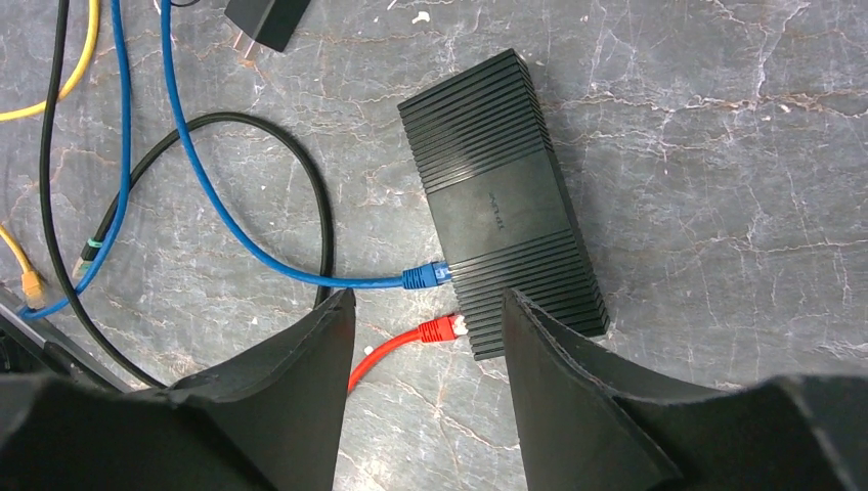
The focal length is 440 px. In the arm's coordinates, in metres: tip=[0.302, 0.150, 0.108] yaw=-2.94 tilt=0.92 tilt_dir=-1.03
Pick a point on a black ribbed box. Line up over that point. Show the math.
Black ribbed box: pixel (474, 123)
Going straight down, the gripper lands at: (491, 276)
Gap right in the image ≈ -0.007 m
Gap up in the image ≈ 0.075 m
Image right, in the arm's axes = (cos(yaw), sin(yaw)) = (cos(-2.94), sin(-2.94)) = (-0.980, -0.200)
Image up, in the arm's axes = (-sin(yaw), cos(yaw)) = (0.200, -0.980)
Move = gap right * image right + gap up * image up = -0.007 * (-0.980, -0.200) + 0.075 * (0.200, -0.980) = (0.022, -0.072) m
Target = tip + move = (0.302, 0.150) + (0.022, -0.072) = (0.324, 0.078) m
Length of the move = sqrt(0.022^2 + (-0.072)^2) = 0.075 m
Lined up to begin with (within 0.02 m)? 0.075 >= 0.02, so no
